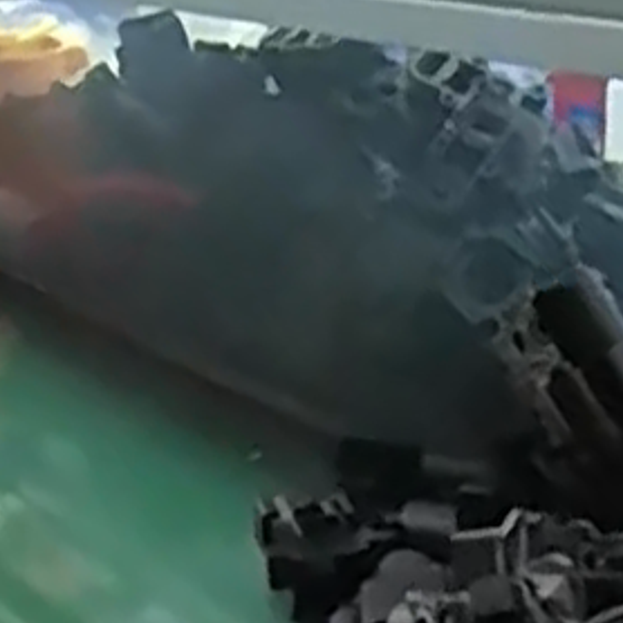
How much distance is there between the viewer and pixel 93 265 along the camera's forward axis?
1087 mm

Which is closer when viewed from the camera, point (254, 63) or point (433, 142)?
point (433, 142)

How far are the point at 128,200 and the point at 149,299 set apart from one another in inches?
3.91

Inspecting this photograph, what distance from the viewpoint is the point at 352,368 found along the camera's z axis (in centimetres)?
78.2

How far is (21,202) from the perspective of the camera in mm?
1115

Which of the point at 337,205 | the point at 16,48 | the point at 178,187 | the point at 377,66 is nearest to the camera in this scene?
the point at 337,205

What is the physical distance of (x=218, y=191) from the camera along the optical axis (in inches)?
37.89

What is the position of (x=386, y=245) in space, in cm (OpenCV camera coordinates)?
(4.1, -3.6, 79.0)

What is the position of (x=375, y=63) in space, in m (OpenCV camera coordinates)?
(0.041, -0.157, 0.911)

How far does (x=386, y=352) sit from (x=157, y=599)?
418 millimetres

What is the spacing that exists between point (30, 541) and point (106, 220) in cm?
38.5

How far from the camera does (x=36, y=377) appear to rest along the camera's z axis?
1205 mm

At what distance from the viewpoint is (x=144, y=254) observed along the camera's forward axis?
1027 millimetres

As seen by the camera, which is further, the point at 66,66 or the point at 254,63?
the point at 66,66

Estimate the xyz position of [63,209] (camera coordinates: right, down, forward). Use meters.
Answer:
(-0.191, -0.079, 1.108)

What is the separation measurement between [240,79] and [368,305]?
23.7cm

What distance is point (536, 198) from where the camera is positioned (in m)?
0.826

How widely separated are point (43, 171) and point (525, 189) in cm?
42.8

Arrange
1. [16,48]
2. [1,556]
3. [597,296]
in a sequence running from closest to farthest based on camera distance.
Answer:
[597,296]
[16,48]
[1,556]

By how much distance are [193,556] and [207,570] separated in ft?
0.054

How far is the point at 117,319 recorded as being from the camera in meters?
1.038

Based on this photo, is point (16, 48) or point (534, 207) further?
point (16, 48)

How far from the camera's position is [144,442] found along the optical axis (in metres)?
1.066
